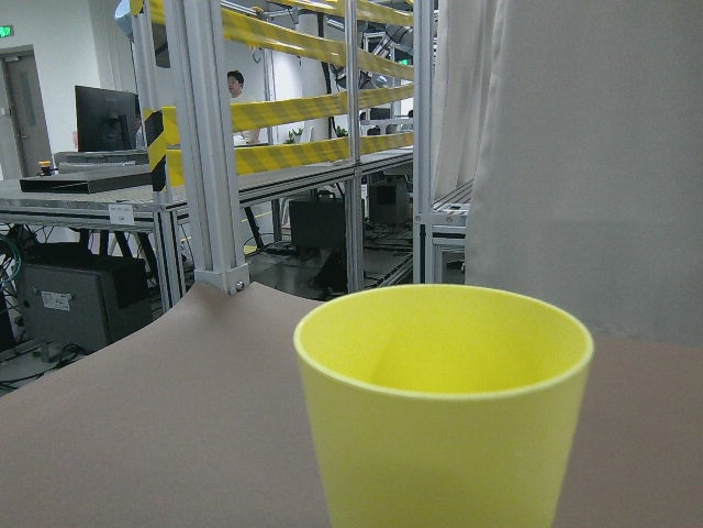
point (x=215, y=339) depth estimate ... 0.366m
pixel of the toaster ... No toaster in view
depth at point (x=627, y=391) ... 0.285m
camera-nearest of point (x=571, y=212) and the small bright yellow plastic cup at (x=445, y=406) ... The small bright yellow plastic cup at (x=445, y=406)
